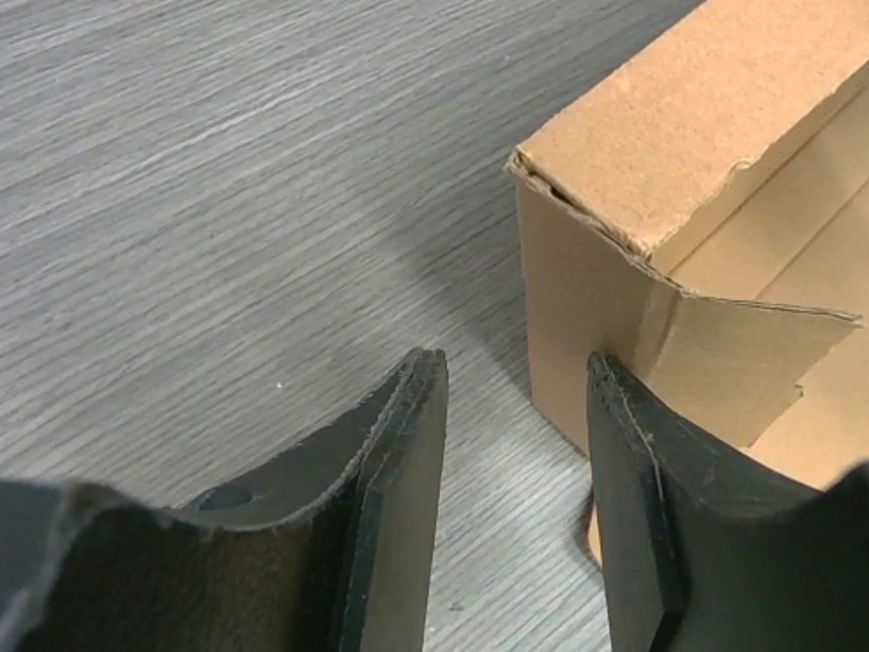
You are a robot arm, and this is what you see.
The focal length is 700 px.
the box @ x=841, y=288 depth along approach from the jaw tips:
8.8 cm
the box @ x=841, y=288 side relative to gripper (left/right):
right
